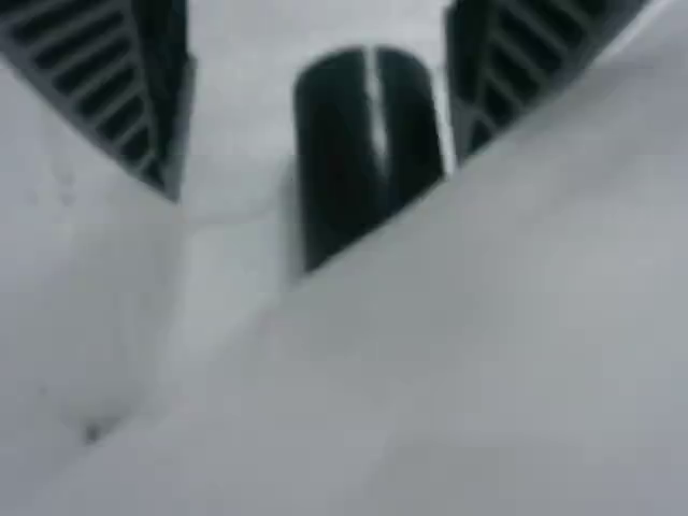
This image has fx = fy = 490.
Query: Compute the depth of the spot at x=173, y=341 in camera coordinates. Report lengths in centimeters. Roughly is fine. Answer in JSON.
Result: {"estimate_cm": 16}
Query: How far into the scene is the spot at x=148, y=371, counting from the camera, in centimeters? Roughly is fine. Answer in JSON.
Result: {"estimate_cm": 16}
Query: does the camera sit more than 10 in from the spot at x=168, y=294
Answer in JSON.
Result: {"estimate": false}
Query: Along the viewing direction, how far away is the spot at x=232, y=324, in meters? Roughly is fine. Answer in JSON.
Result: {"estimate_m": 0.15}
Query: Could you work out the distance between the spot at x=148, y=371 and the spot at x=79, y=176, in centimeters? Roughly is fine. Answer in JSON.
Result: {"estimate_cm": 6}
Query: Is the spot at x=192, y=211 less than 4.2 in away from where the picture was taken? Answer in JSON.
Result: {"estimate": false}
